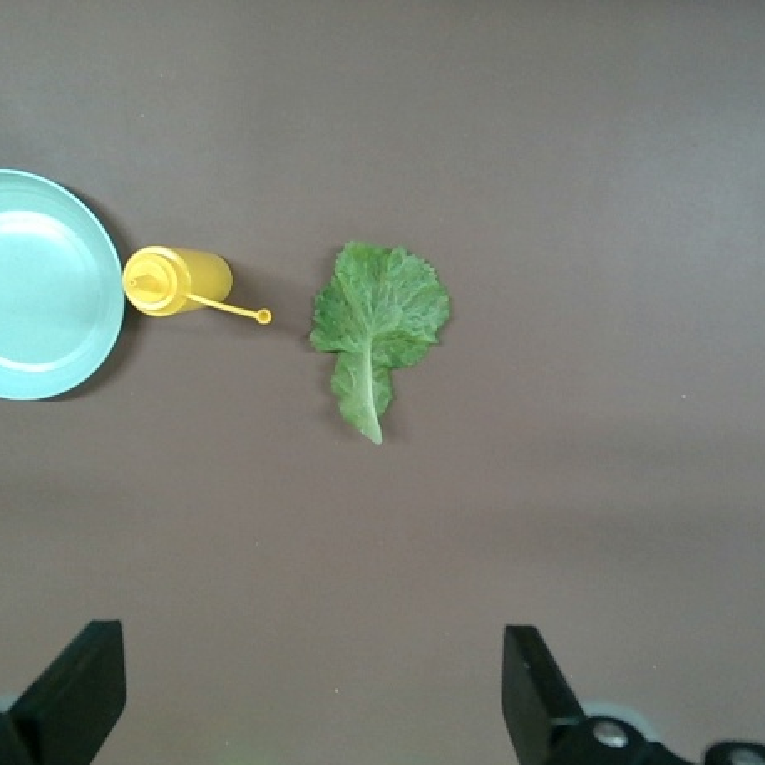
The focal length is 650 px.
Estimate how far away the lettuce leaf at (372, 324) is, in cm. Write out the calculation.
Real size ≈ 14.1 cm
Opposite edges: (333, 395), (411, 255)
Size in the image = √((411 - 333)² + (395 - 255)²) = 160 px
Depth = focal length · real size / size in the image = 650 · 14.1 / 160 = 57.3 cm
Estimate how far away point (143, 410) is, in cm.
60.7
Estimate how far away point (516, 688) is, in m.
0.13
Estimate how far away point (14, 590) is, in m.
0.65
